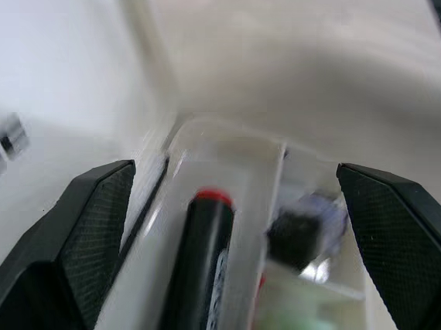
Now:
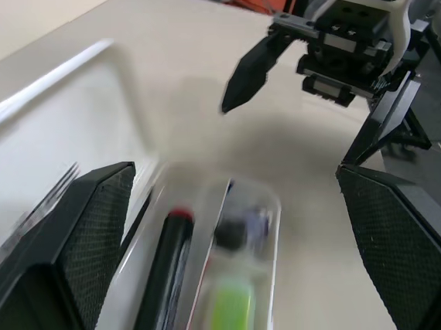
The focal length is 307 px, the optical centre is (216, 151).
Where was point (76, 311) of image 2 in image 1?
on the gripper
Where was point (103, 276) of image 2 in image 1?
on the gripper
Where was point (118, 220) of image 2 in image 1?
on the gripper
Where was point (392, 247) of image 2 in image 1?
on the gripper
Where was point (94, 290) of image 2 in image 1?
on the gripper
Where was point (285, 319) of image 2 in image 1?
out of view
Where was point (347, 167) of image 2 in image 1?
on the gripper
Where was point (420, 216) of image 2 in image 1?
on the gripper
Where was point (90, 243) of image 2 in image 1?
on the gripper
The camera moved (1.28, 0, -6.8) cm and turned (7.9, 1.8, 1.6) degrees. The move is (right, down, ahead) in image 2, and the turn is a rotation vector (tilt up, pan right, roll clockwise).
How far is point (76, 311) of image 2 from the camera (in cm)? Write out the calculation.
Same point in image 1: it moves with the camera, so can't triangulate
Depth by eye ≈ 6.2 cm
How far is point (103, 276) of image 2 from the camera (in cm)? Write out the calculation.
Same point in image 1: it moves with the camera, so can't triangulate
Depth by eye ≈ 7.3 cm
